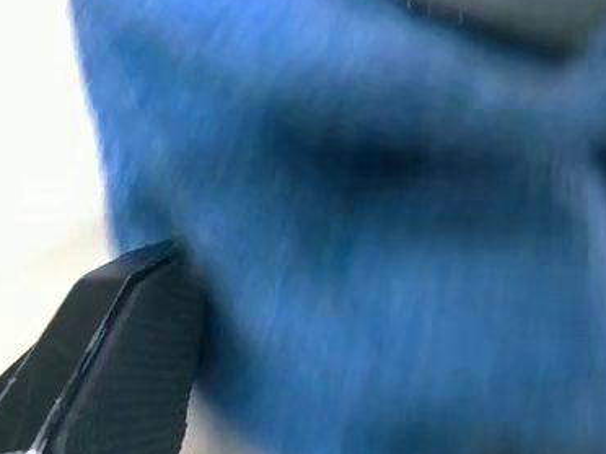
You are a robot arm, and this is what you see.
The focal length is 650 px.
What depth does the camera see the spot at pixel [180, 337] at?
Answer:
0.084 metres, roughly.
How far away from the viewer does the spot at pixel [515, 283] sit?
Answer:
Maybe 0.068 metres.
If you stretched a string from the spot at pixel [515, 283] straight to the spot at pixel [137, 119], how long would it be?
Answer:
~0.051 metres
